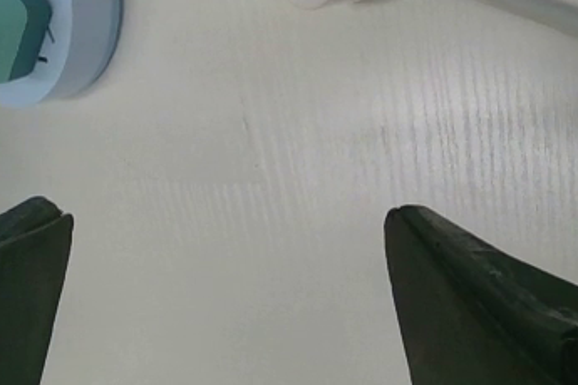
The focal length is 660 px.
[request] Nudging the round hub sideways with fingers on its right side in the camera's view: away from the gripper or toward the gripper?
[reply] away from the gripper
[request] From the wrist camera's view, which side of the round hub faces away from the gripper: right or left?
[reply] left
